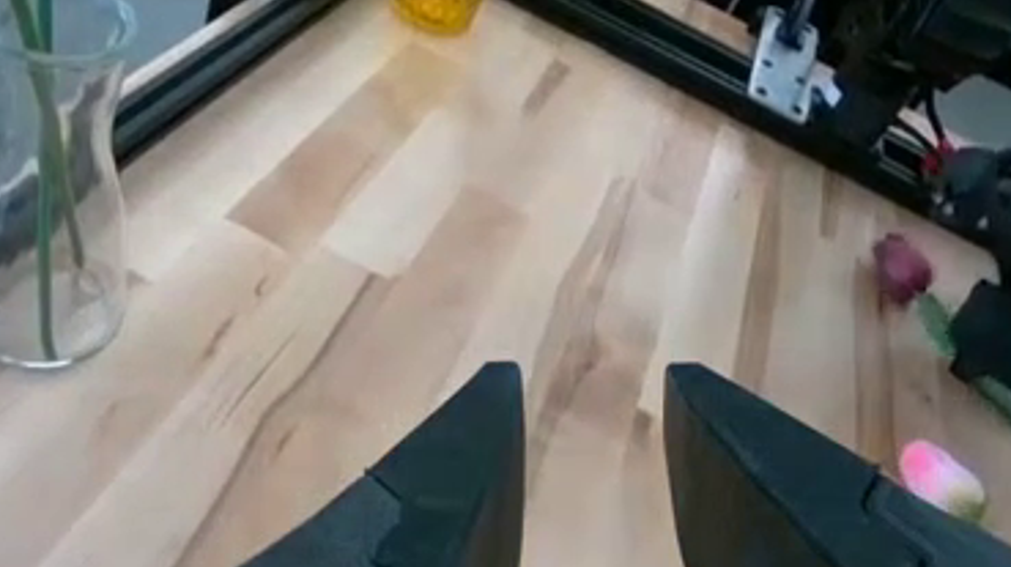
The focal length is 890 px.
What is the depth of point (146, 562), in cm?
30.0
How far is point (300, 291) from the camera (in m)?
0.41
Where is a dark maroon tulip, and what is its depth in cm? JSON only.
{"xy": [900, 264], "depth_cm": 59.0}
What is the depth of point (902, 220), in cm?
66.6
